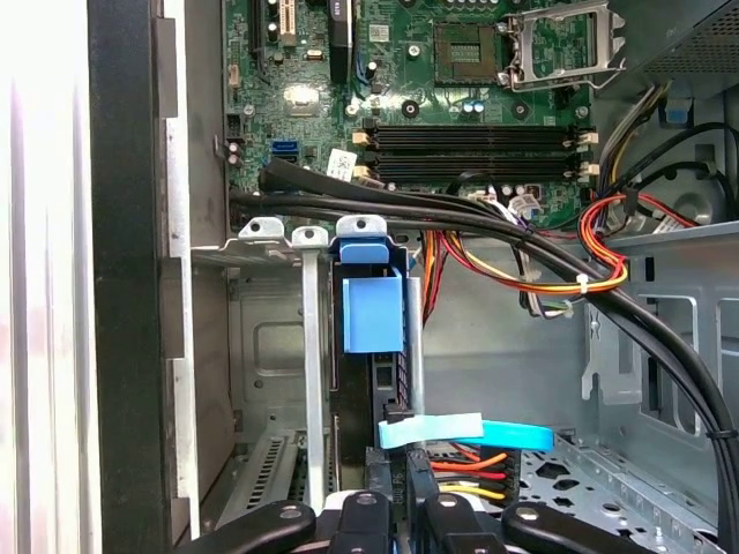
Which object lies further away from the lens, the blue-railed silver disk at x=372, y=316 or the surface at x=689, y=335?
The surface at x=689, y=335

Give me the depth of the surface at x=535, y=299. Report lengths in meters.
0.264 m

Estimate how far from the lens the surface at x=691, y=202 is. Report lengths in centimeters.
32.6 cm

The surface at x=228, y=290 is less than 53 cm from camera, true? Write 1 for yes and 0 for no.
1

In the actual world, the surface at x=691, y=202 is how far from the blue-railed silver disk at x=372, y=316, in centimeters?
29.3 cm

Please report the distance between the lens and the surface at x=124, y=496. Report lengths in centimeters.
13.6 cm

